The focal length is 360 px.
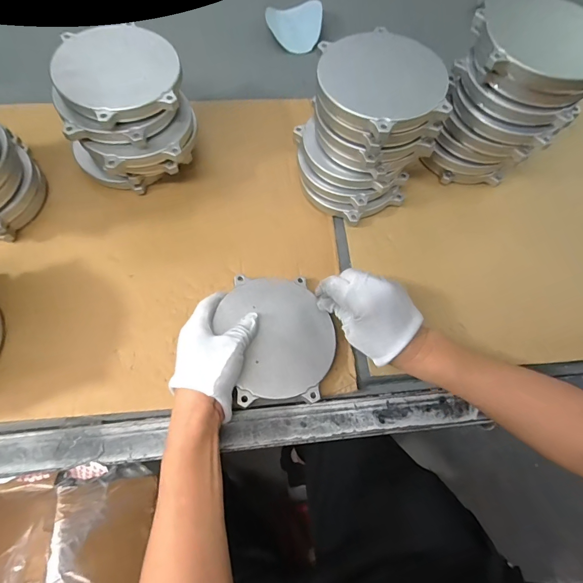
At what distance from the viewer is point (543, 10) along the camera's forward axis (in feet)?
1.46

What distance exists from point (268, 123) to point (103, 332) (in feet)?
1.19

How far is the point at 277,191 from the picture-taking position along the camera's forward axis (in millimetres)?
482

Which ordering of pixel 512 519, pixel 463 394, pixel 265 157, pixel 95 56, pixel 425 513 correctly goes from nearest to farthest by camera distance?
1. pixel 463 394
2. pixel 95 56
3. pixel 425 513
4. pixel 265 157
5. pixel 512 519

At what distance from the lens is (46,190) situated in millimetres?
469

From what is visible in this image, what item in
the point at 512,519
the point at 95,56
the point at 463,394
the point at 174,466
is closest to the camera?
the point at 174,466

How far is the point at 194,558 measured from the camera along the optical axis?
0.852 ft

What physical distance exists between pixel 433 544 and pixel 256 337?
299 millimetres

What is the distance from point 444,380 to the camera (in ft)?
1.12

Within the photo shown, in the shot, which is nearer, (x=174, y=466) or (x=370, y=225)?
(x=174, y=466)

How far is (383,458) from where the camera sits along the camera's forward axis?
48.3cm

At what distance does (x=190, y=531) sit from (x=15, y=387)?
0.25 m

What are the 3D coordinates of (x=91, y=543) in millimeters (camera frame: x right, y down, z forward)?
(-242, 305, 432)

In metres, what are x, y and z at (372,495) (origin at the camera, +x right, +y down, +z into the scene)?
(0.104, 0.262, 0.459)

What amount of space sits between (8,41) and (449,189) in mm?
711

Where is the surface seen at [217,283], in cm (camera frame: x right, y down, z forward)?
(-8.8, -0.9, 42.9)

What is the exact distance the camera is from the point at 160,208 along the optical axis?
0.46m

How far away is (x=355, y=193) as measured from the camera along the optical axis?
435 millimetres

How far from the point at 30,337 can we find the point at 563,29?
0.70 metres

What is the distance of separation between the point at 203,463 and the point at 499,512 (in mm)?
1123

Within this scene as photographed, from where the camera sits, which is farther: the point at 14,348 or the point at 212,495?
the point at 14,348

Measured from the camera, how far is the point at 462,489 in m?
1.09
